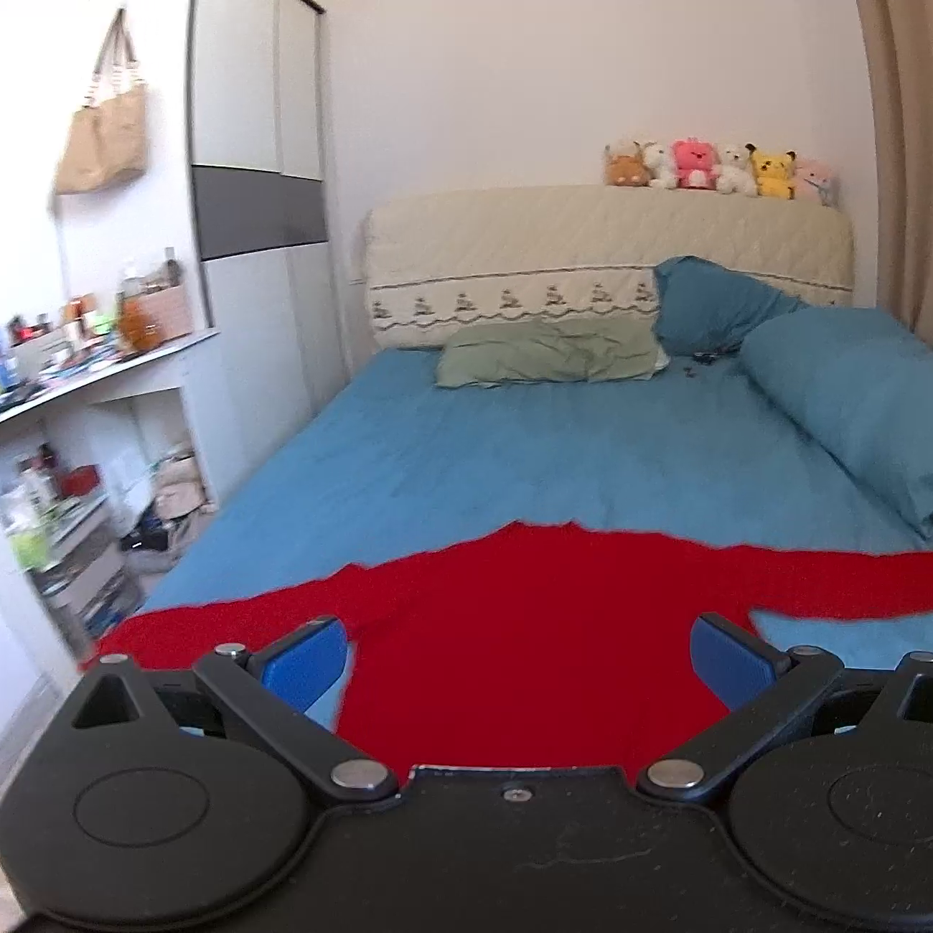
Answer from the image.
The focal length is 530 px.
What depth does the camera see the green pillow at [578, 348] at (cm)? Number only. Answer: 146.1
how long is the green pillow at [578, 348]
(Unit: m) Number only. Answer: 0.630
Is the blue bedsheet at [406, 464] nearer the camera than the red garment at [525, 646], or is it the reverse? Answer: red garment
